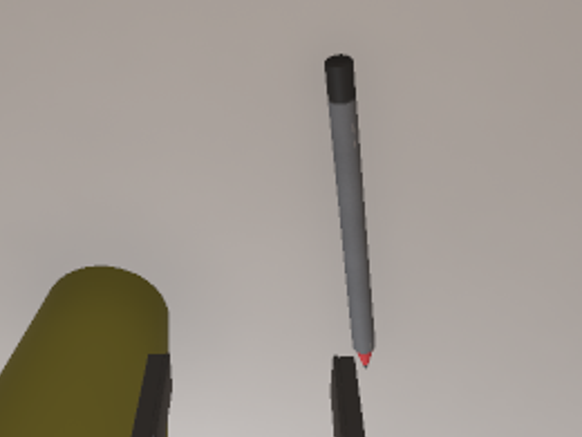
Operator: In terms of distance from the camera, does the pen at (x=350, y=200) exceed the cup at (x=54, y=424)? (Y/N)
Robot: Y
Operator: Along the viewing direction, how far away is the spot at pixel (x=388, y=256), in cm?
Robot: 28 centimetres
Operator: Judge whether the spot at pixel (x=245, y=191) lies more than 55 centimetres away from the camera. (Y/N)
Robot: N
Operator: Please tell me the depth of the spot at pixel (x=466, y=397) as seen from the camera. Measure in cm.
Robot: 33 centimetres
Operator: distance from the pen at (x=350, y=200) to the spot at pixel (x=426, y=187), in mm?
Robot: 31 millimetres
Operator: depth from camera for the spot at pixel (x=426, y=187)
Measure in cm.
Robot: 27 centimetres
